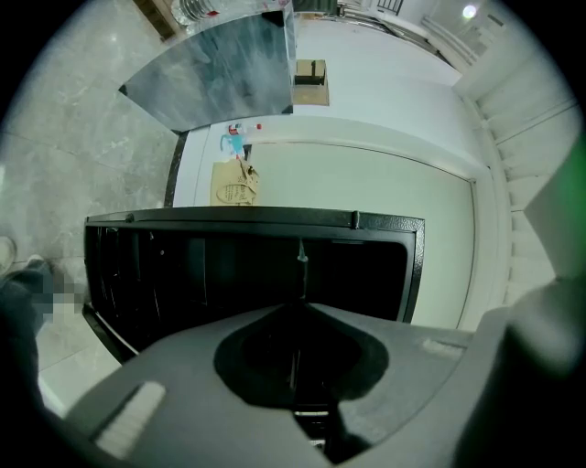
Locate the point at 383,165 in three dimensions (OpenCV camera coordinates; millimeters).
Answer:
(596, -455, 775)

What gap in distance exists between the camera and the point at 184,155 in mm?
647

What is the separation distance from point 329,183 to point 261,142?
534 millimetres

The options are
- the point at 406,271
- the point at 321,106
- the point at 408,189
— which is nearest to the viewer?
the point at 406,271

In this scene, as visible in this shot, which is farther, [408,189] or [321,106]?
[408,189]

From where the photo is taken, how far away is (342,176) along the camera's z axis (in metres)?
0.787

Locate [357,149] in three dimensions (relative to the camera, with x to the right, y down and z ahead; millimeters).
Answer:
(423, -562, 787)

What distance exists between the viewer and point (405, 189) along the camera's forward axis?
76.3cm

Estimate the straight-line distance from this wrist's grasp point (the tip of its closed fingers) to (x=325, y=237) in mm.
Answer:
73

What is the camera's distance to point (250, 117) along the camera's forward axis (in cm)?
60.7

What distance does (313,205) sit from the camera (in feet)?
2.597

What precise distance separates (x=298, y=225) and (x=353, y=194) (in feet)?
2.482

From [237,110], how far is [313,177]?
569 mm

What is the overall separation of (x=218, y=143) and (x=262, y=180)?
0.335 m

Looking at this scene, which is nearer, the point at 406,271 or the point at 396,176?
the point at 406,271

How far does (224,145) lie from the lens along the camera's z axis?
26.20 inches

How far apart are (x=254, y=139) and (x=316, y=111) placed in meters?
0.440

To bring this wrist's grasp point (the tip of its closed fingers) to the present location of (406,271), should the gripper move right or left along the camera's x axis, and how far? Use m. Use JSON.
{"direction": "right", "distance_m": 0.139}

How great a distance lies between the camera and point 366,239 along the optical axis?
154 millimetres

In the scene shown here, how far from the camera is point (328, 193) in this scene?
2.588 ft

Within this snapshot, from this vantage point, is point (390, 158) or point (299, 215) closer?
point (299, 215)

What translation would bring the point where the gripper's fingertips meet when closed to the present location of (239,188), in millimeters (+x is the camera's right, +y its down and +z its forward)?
(-282, -281, 541)

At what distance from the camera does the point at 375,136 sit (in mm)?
678

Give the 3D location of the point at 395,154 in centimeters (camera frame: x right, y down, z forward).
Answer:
(71.0, -56.2, 76.3)

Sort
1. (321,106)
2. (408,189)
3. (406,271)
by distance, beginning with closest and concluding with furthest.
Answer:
(406,271) → (321,106) → (408,189)

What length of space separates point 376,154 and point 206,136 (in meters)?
1.089
